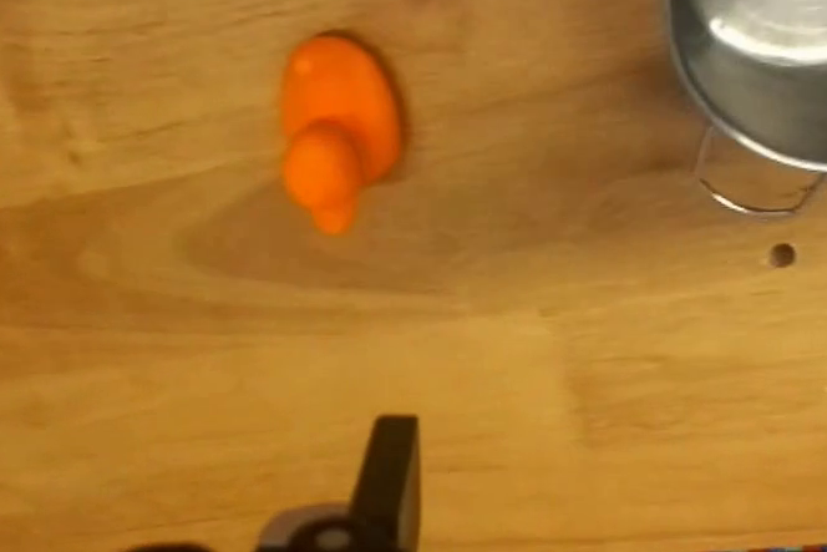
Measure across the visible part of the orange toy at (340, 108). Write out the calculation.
True span ≈ 5.8 cm
Endpoints: (338, 36), (345, 229)
Span in the image = √((345 - 338)² + (229 - 36)²) = 193 px
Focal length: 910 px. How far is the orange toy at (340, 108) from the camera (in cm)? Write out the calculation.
Distance = focal length · true span / span in the image = 910 · 5.8 / 193 = 27.3 cm
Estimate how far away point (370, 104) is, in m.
0.279
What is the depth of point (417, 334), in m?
0.357
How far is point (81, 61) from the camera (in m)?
0.303
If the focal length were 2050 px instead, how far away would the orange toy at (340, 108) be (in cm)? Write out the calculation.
Distance = focal length · true span / span in the image = 2050 · 5.8 / 193 = 61.6 cm
